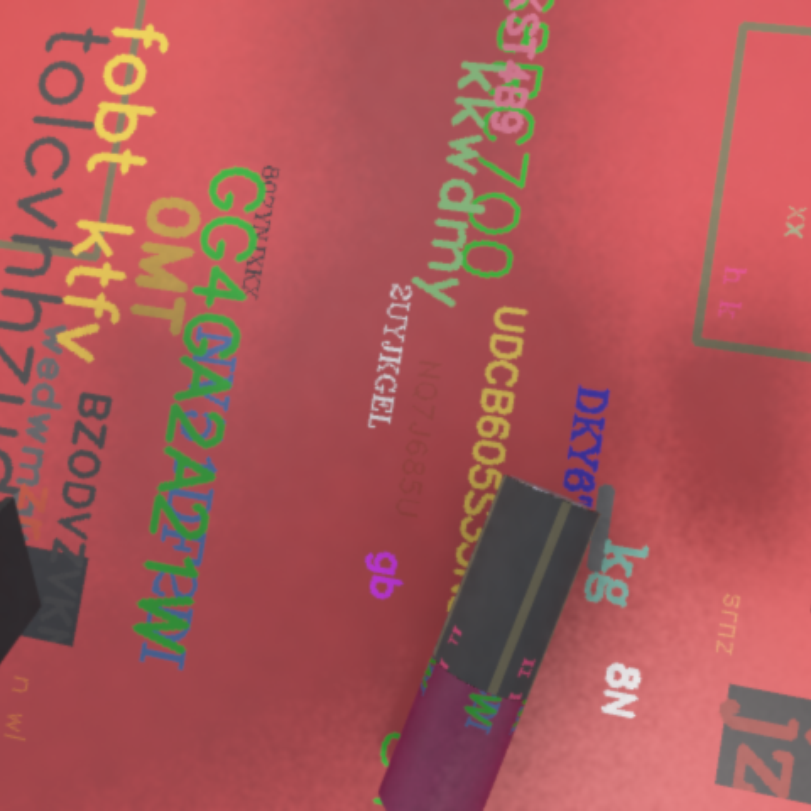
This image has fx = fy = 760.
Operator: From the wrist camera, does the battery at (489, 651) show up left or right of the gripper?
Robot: right
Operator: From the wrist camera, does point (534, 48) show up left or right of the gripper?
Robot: right
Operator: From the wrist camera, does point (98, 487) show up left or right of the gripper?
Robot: left
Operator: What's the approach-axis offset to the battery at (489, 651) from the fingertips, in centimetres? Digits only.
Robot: 3.6
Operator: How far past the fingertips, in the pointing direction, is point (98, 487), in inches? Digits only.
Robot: 3.1
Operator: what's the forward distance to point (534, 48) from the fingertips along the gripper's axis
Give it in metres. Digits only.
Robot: 0.113
